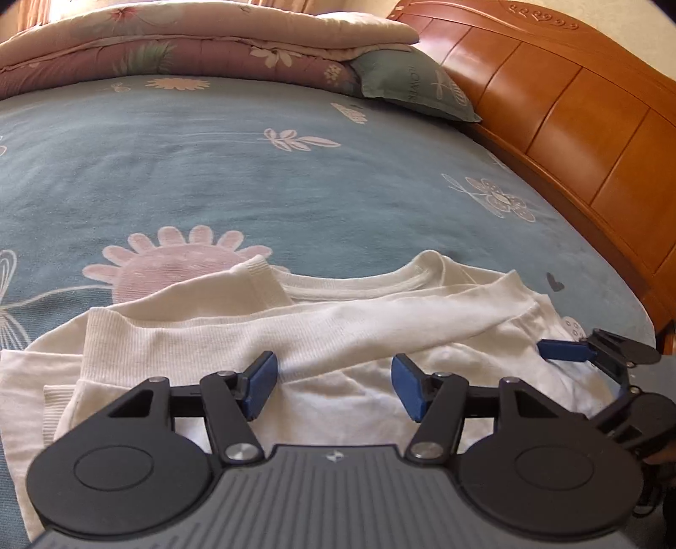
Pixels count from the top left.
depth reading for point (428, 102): 0.79 meters
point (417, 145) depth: 0.59 meters
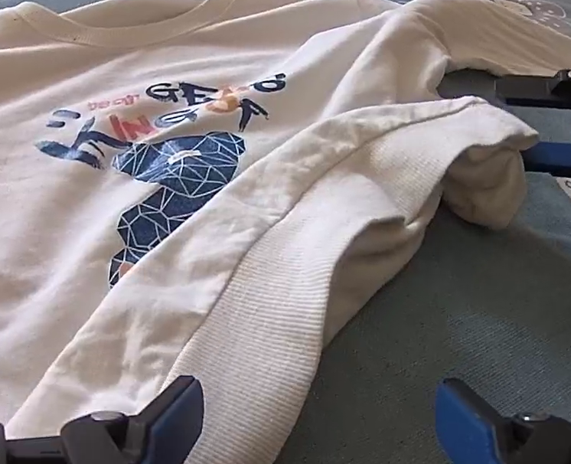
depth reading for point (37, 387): 0.19 meters
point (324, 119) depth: 0.29 meters
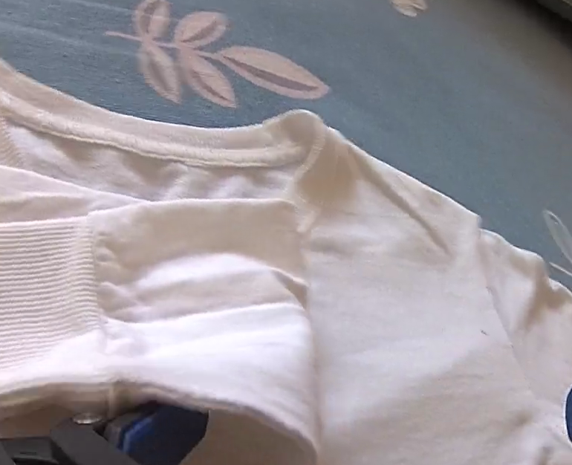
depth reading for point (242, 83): 0.28 meters
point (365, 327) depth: 0.22 meters
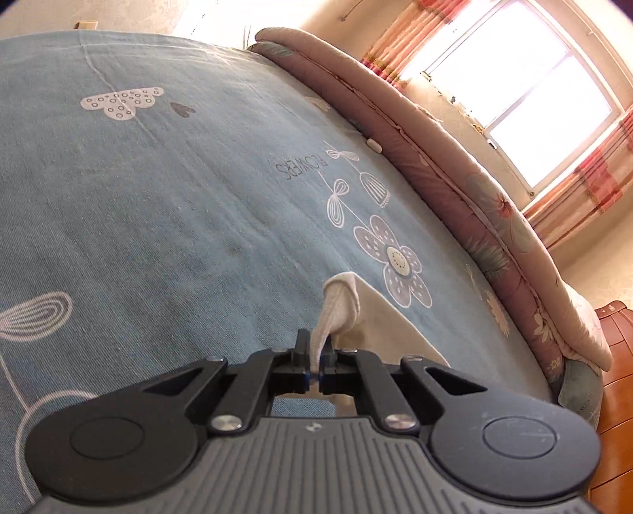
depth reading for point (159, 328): 0.18 meters
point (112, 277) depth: 0.17 meters
